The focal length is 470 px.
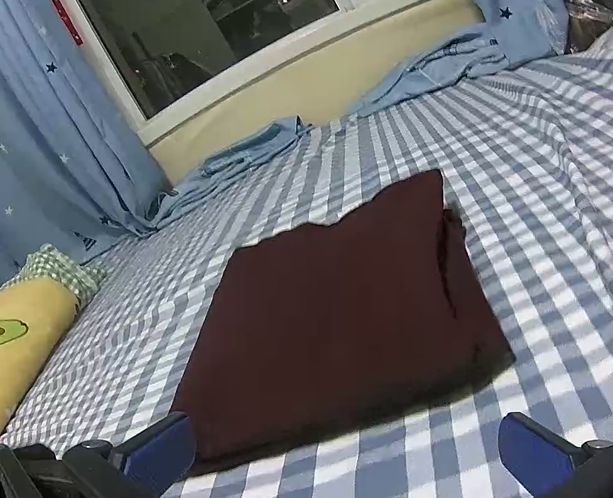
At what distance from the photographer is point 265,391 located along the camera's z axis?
0.34m

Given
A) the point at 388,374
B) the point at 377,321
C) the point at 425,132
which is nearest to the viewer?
the point at 388,374

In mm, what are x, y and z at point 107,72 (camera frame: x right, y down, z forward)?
(-700, -628, 1459)

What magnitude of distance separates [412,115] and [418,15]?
503mm

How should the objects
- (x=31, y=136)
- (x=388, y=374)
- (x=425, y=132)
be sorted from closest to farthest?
(x=388, y=374), (x=425, y=132), (x=31, y=136)

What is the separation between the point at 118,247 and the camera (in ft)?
4.93

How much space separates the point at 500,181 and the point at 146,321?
0.55 metres

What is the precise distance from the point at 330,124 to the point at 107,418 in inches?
42.75

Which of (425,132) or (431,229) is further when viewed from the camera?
(425,132)

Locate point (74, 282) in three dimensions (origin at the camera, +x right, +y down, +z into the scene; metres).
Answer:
(-0.580, 0.068, 1.068)

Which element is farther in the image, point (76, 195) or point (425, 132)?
point (76, 195)

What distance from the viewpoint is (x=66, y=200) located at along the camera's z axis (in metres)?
1.47

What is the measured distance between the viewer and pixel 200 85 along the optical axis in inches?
59.41

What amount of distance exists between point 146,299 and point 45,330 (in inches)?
11.76

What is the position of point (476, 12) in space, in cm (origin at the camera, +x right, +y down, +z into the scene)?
(48.4, -72.4, 121.3)

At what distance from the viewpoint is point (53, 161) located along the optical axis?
1395 millimetres

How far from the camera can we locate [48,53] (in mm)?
1189

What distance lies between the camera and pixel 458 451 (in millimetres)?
230

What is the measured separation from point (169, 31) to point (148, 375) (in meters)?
1.32

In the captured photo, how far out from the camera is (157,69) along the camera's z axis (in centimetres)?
151.1

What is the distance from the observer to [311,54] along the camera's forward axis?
1.34 m

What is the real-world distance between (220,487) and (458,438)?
0.18 meters

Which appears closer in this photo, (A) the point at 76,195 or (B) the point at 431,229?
(B) the point at 431,229
